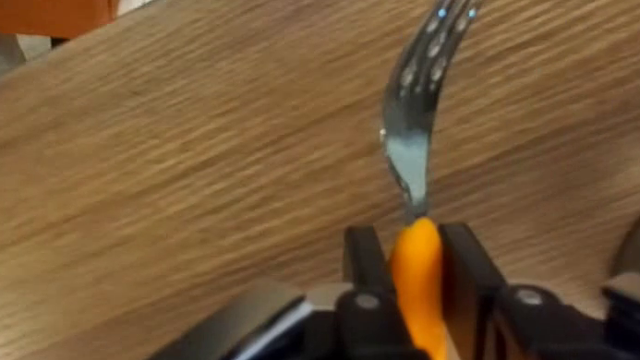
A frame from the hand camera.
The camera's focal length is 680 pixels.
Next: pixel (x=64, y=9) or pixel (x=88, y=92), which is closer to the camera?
pixel (x=88, y=92)

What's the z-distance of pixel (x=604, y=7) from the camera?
about 26.1 centimetres

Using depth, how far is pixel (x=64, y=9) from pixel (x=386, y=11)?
about 68.4 centimetres

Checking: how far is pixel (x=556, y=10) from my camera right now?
about 26.0 centimetres

